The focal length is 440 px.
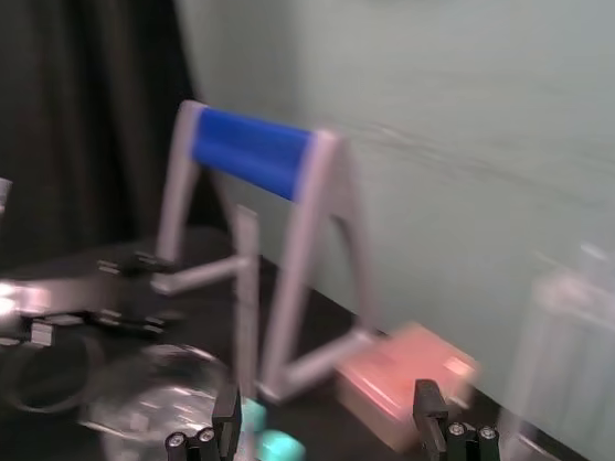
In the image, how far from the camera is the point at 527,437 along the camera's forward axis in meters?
0.404

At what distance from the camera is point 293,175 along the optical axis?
1.420ft

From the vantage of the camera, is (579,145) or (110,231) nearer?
(579,145)

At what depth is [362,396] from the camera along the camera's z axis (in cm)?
42.2

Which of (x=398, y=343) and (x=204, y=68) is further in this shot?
(x=204, y=68)

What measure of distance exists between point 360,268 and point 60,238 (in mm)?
1004

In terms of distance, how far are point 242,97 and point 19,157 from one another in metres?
0.592

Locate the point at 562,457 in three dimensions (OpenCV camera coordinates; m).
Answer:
(0.231, 0.206, 0.387)

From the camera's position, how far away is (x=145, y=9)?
0.945 meters

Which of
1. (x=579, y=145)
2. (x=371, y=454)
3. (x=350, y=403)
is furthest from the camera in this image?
(x=579, y=145)

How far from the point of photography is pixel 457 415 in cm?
44.3

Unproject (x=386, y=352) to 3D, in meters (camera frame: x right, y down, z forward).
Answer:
(0.083, 0.128, 0.452)

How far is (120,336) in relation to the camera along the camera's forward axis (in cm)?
42.8

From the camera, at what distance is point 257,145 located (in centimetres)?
47.8

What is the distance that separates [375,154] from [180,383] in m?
0.628

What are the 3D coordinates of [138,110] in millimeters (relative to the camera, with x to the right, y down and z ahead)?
(-373, -265, 960)

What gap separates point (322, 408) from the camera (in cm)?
45.1

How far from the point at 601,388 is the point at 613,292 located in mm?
381

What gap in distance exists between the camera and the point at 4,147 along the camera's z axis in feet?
3.529

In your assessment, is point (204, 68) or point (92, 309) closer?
point (92, 309)

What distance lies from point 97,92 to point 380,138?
0.670 metres

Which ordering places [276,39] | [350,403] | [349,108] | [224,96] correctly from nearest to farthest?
[350,403] < [349,108] < [276,39] < [224,96]

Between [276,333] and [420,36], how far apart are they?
56.1cm
